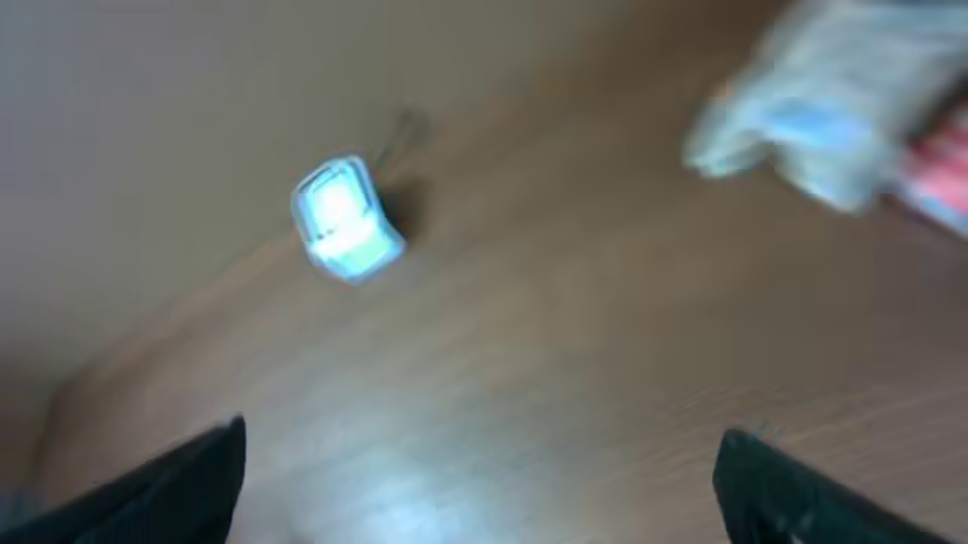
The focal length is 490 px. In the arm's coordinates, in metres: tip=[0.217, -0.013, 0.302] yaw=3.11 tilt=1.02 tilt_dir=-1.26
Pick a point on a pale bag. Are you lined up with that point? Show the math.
Pale bag: at (826, 108)
Spot straight below the gripper: (698, 513)
Gap right in the picture ≈ 0.151 m
Gap up in the picture ≈ 0.272 m
Picture right, in the arm's axes = (cos(yaw), sin(yaw)) = (cos(3.11), sin(3.11)) = (-1.000, 0.032)
Picture up, in the arm's axes = (-sin(yaw), cos(yaw)) = (-0.032, -1.000)
Move = gap right × picture right + gap up × picture up = 0.151 × (-1.000, 0.032) + 0.272 × (-0.032, -1.000) = (-0.160, -0.267) m
Target = tip + move = (0.217, -0.013) + (-0.160, -0.267) = (0.057, -0.280) m
Distance to move = √((-0.160)² + (-0.267)²) = 0.311 m
Lined up (within 0.02 m)? 0.311 ≥ 0.02, so no
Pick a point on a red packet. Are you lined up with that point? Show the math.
Red packet: at (941, 176)
Spot straight below the gripper: (698, 513)
Gap right in the picture ≈ 0.198 m
Gap up in the picture ≈ 0.200 m
Picture right, in the arm's axes = (cos(yaw), sin(yaw)) = (cos(3.11), sin(3.11)) = (-1.000, 0.032)
Picture up, in the arm's axes = (-sin(yaw), cos(yaw)) = (-0.032, -1.000)
Move = gap right × picture right + gap up × picture up = 0.198 × (-1.000, 0.032) + 0.200 × (-0.032, -1.000) = (-0.204, -0.194) m
Target = tip + move = (0.217, -0.013) + (-0.204, -0.194) = (0.013, -0.207) m
Distance to move = √((-0.204)² + (-0.194)²) = 0.282 m
Lined up (within 0.02 m)? 0.282 ≥ 0.02, so no
